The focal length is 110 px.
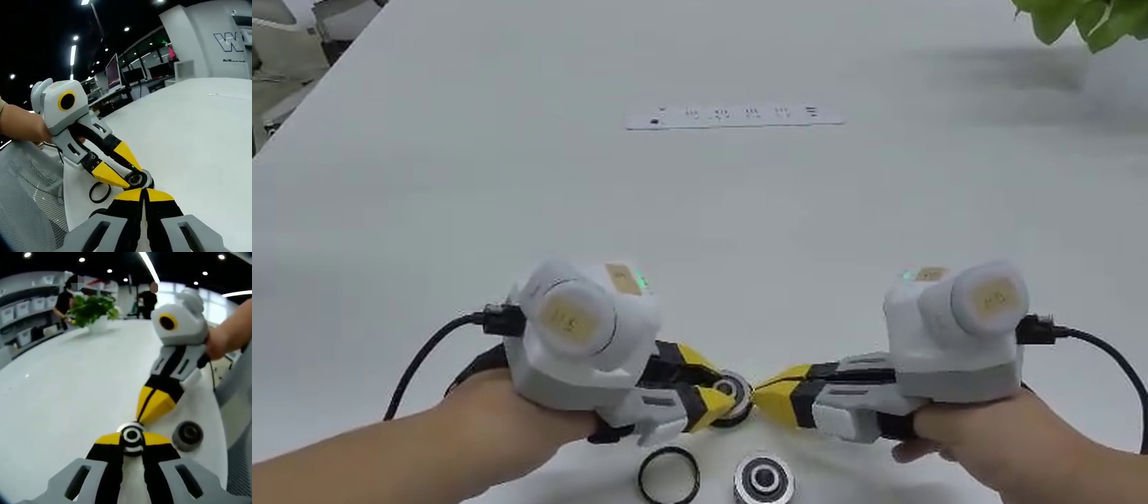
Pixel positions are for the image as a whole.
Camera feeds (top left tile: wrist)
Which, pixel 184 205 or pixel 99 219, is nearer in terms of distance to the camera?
pixel 99 219

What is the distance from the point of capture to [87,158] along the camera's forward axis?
132mm

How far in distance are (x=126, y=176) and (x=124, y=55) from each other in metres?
4.433

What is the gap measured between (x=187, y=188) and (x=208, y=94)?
42.4cm

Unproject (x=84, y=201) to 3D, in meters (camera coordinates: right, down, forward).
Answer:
(-0.078, 0.126, 0.149)

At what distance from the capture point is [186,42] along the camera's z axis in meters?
1.456

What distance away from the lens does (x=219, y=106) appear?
23.8 centimetres

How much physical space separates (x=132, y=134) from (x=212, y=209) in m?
0.253

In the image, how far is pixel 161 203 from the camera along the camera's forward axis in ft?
0.222

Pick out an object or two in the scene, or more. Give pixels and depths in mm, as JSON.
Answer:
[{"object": "held wheel", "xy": [139, 180], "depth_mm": 129}]

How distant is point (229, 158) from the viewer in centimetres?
10.2

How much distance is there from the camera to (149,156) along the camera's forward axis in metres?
0.191

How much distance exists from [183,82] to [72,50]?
2.775 m

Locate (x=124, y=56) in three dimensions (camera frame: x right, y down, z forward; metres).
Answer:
(-0.178, -2.709, 3.726)

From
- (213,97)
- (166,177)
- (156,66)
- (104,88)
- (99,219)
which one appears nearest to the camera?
(99,219)

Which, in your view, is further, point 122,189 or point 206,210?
point 122,189

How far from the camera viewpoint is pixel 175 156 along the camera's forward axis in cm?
16.3

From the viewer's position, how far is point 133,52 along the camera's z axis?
3567 mm
